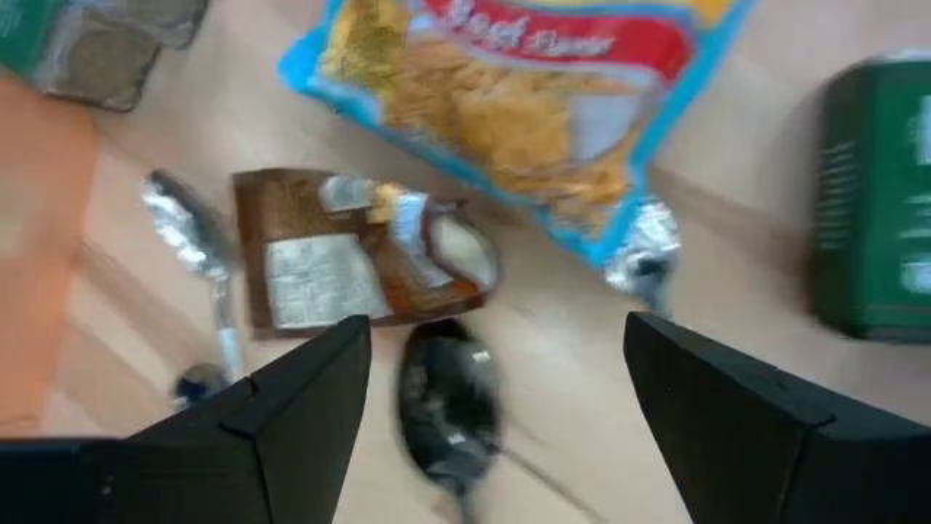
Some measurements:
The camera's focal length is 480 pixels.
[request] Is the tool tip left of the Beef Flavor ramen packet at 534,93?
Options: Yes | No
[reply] Yes
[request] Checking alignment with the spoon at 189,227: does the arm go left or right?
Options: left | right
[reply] left
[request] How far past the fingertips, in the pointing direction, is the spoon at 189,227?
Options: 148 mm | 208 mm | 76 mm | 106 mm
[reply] 106 mm
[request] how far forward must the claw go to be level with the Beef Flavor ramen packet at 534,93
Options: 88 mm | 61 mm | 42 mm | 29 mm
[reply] 61 mm
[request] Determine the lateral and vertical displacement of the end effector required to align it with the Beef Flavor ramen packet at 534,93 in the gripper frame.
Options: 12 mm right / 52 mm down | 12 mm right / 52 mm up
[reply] 12 mm right / 52 mm up
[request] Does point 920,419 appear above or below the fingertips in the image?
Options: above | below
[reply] below
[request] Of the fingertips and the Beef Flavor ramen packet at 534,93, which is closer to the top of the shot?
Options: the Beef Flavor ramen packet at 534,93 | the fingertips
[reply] the Beef Flavor ramen packet at 534,93
